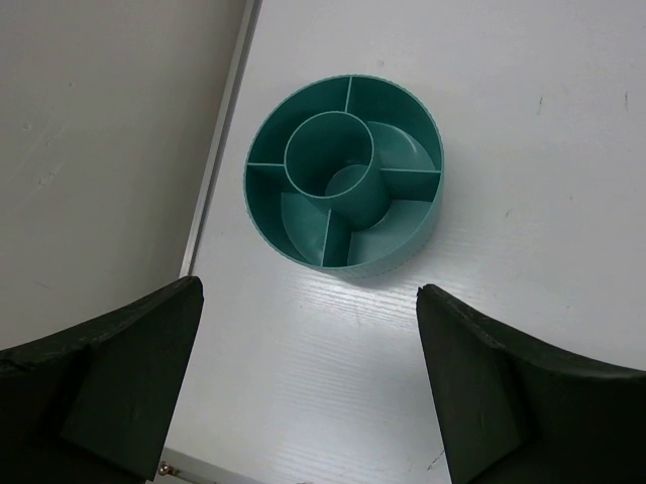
What's the depth of the spot at pixel (541, 461) in this frame? -> 2.7 inches
What's the depth of the spot at pixel (465, 366) in this frame? -> 3.9 inches
What's the depth of the spot at pixel (95, 291) in this frame? -> 14.2 inches
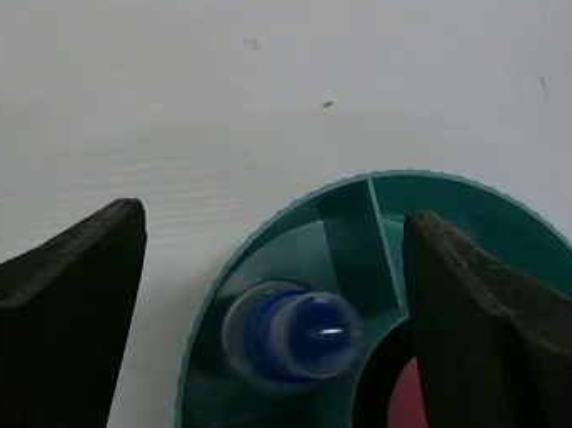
What's the depth of the spot at pixel (175, 328) in this frame? -> 11.2 inches
What's the depth of the spot at pixel (521, 290) in this frame? -> 3.8 inches
What's the depth of the spot at pixel (561, 408) in this frame? -> 2.4 inches
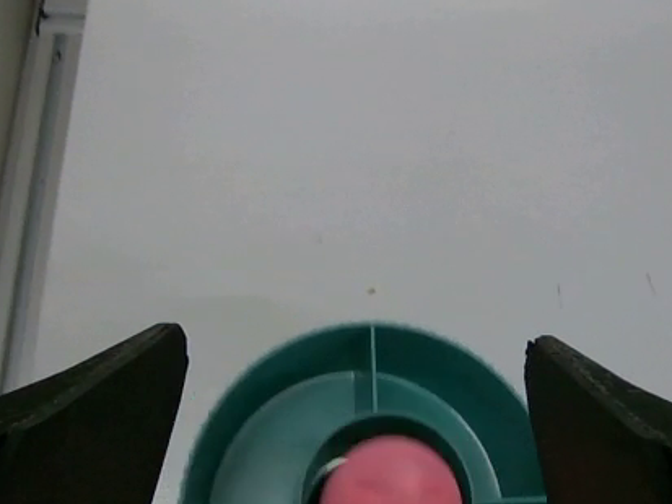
What's the depth of the spot at pixel (163, 374) in this frame? -> 5.5 inches
What's the depth of the spot at pixel (181, 0) in this frame? -> 18.7 inches
What's the depth of the spot at pixel (319, 210) in this frame? -> 15.9 inches
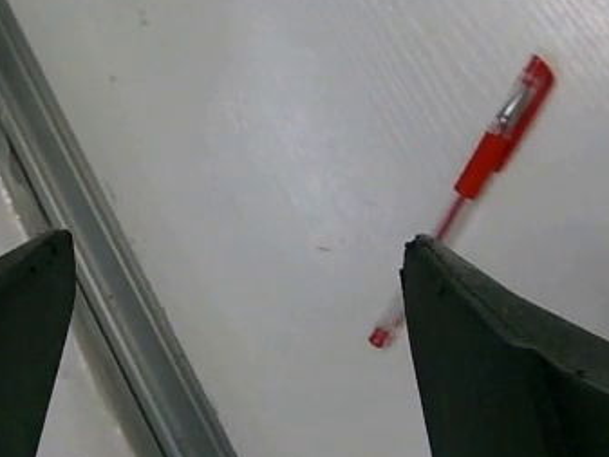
What's the depth of the spot at pixel (109, 338) in this frame? -> 17.0 inches
What's the depth of the spot at pixel (597, 362) in this frame? -> 3.3 inches
What's the depth of the spot at pixel (577, 380) in this frame? -> 3.0 inches
